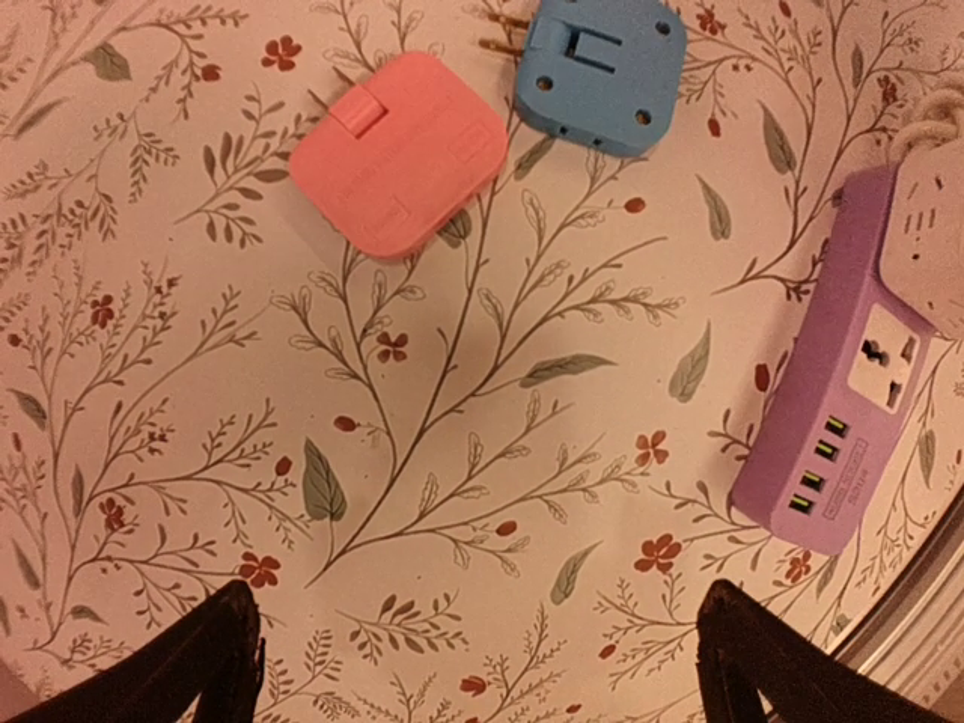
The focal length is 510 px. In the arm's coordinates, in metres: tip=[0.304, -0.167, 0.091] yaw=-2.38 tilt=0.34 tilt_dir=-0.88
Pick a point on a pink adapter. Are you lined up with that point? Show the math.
Pink adapter: at (410, 143)
Going straight down, the gripper lands at: (472, 475)
Gap right in the image ≈ -0.020 m
Gap up in the image ≈ 0.115 m
Image right, in the arm's axes = (cos(yaw), sin(yaw)) = (cos(-2.38), sin(-2.38)) = (-0.724, -0.690)
Image up, in the arm's axes = (-sin(yaw), cos(yaw)) = (0.690, -0.724)
Move = gap right · image right + gap up · image up = -0.020 · (-0.724, -0.690) + 0.115 · (0.690, -0.724) = (0.094, -0.069) m
Goal = tip + move = (0.304, -0.167) + (0.094, -0.069) = (0.398, -0.236) m
Distance to move = √(0.094² + (-0.069)²) = 0.117 m
Lined up (within 0.02 m)? 0.117 ≥ 0.02, so no
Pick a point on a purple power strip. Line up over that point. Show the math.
Purple power strip: at (815, 392)
Going straight down, the gripper lands at: (472, 475)
Gap right in the image ≈ 0.124 m
Gap up in the image ≈ 0.034 m
Image right, in the arm's axes = (cos(yaw), sin(yaw)) = (cos(-2.38), sin(-2.38)) = (-0.724, -0.690)
Image up, in the arm's axes = (-sin(yaw), cos(yaw)) = (0.690, -0.724)
Move = gap right · image right + gap up · image up = 0.124 · (-0.724, -0.690) + 0.034 · (0.690, -0.724) = (-0.066, -0.110) m
Goal = tip + move = (0.304, -0.167) + (-0.066, -0.110) = (0.238, -0.277) m
Distance to move = √((-0.066)² + (-0.110)²) = 0.128 m
Lined up before the move (within 0.02 m)? 0.128 ≥ 0.02, so no
